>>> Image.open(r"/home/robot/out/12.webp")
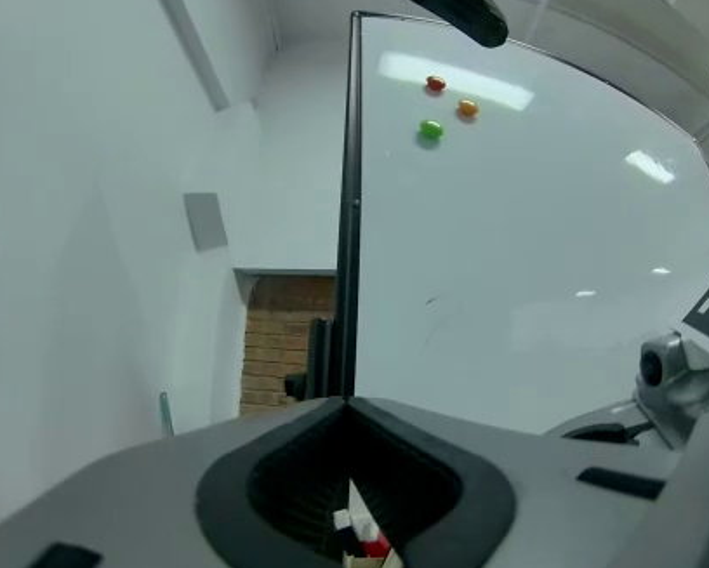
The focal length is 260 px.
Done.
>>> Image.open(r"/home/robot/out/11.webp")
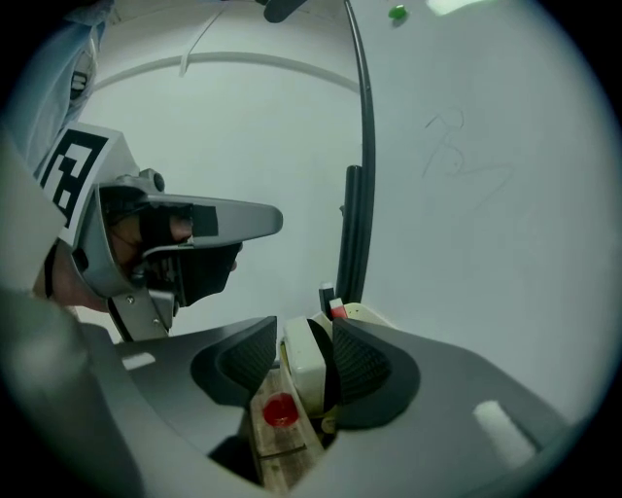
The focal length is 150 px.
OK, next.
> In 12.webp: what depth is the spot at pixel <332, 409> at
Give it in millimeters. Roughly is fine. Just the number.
98
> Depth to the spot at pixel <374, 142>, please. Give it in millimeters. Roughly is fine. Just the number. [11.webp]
142
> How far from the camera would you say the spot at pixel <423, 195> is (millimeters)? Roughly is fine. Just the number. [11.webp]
104
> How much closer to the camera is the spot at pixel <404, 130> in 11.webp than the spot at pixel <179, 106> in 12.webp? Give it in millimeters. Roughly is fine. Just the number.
590
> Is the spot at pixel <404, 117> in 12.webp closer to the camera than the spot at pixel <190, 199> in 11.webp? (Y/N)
N
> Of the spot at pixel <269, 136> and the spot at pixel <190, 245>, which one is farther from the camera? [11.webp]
spot at pixel <269, 136>
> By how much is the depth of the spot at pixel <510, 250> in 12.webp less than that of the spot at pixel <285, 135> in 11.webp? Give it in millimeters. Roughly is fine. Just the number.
411
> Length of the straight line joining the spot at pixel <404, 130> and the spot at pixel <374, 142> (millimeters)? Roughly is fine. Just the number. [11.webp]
41
